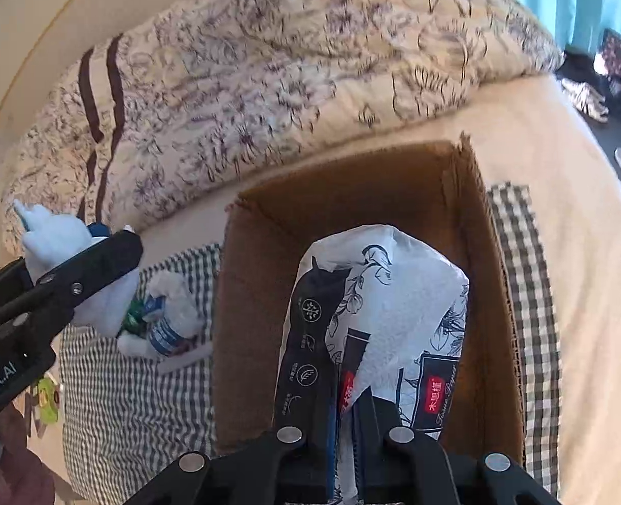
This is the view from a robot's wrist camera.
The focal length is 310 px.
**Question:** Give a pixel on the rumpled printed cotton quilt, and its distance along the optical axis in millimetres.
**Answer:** (291, 68), 448mm

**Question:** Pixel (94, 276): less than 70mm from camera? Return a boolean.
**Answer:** False

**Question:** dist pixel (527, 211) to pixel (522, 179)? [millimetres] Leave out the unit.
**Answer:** 44

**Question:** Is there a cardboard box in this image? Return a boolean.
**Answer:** True

